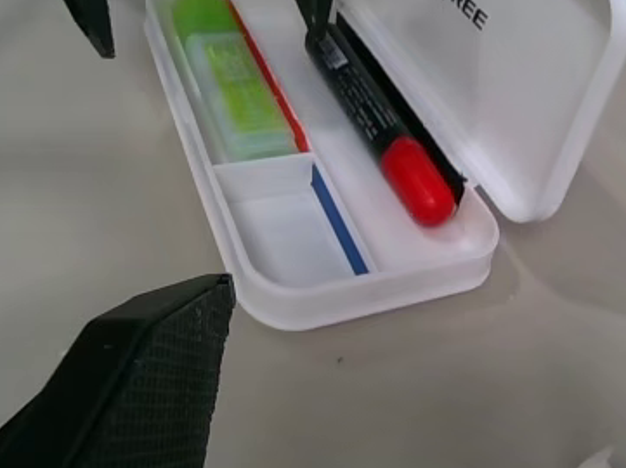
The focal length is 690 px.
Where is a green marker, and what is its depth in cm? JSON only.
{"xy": [252, 125], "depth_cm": 23.2}
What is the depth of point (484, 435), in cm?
18.3
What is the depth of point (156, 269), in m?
0.206
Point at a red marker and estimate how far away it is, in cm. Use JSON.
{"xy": [401, 156], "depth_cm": 23.2}
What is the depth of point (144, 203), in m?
0.225
